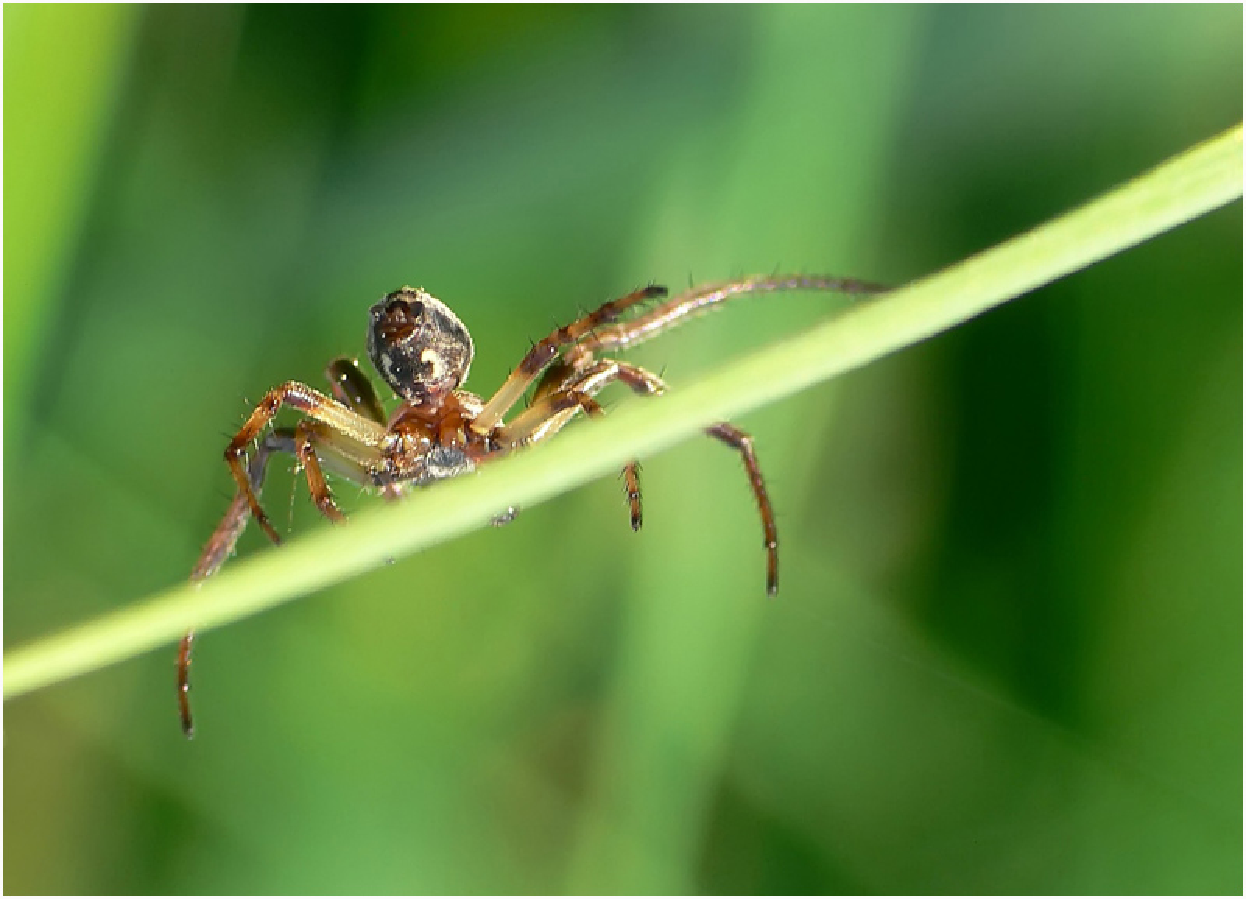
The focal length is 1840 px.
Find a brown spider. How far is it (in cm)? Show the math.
Position in the image: (458, 413)
Edge pixels: (234, 475), (882, 289)
Size in the image = √((882 − 234)² + (475 − 289)²) = 674 px
True size ≈ 1.8 cm
Depth = focal length × true size ÷ size in the image = 1840 × 1.8 ÷ 674 = 4.9 cm
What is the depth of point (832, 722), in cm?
5.3
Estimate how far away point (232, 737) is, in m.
0.05
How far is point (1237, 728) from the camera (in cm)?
5.0
